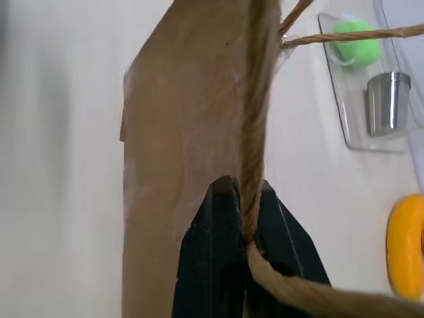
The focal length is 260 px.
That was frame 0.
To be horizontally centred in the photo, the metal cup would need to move left.
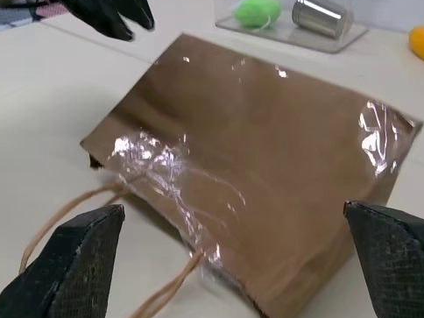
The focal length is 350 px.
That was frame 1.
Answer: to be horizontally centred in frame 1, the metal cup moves left.
